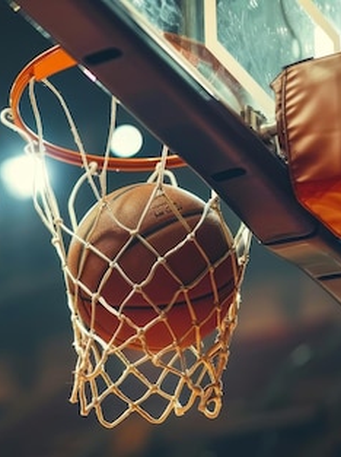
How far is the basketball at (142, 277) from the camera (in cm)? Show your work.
Opposite edges: (67, 267), (239, 267)
Physical size ≈ 28.0 cm
Size in the image = 239 − 67 = 172 px
Focal length ≈ 1100 px
Distance = focal length × physical size / size in the image = 1100 × 28.0 / 172 = 179.1 cm
